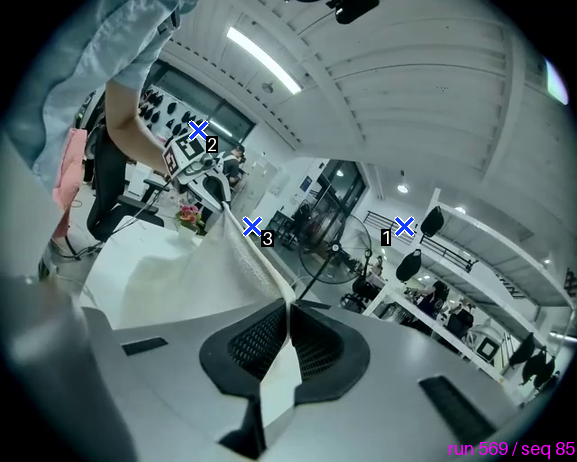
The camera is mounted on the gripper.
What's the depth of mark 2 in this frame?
The picture puts mark 2 at a depth of 2.22 m.

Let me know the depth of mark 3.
In this image, the depth of mark 3 is roughly 3.20 m.

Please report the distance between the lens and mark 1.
Relative to the camera, mark 1 sits at a depth of 5.45 m.

